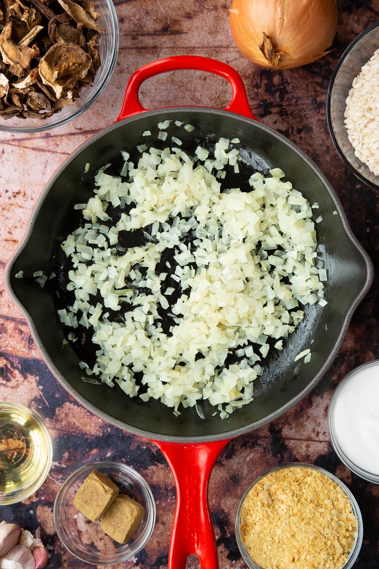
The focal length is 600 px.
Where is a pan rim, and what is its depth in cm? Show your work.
Position in the image: (177, 436)
Opposite edges: (15, 302), (370, 260)
Size in pixels = sqrt((370 - 15)^2 + (302 - 260)^2) = 357 px
Physical size ≈ 26.4 cm
Depth = focal length * physical size / size in pixels = 600 * 26.4 / 357 = 44.4 cm
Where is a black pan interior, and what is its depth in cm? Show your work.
Position in the image: (277, 364)
Opposite edges: (24, 244), (356, 304)
Size in pixels = sqrt((356 - 24)^2 + (304 - 244)^2) = 337 px
Physical size ≈ 26.9 cm
Depth = focal length * physical size / size in pixels = 600 * 26.9 / 337 = 47.9 cm
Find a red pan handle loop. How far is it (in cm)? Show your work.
Position in the image: (185, 64)
Opposite edges: (128, 82), (242, 81)
Size in pixels = sqrt((242 - 128)^2 + (82 - 81)^2) = 114 px
Physical size ≈ 8.5 cm
Depth = focal length * physical size / size in pixels = 600 * 8.5 / 114 = 44.7 cm
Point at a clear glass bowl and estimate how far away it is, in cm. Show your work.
Position in the image: (92, 532)
Opposite edges: (73, 554), (136, 473)
Size in pixels = sqrt((136 - 73)^2 + (554 - 473)^2) = 103 px
Physical size ≈ 8.6 cm
Depth = focal length * physical size / size in pixels = 600 * 8.6 / 103 = 50.1 cm
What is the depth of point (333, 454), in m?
0.50
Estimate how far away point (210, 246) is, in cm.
47.8
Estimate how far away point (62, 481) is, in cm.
50.3
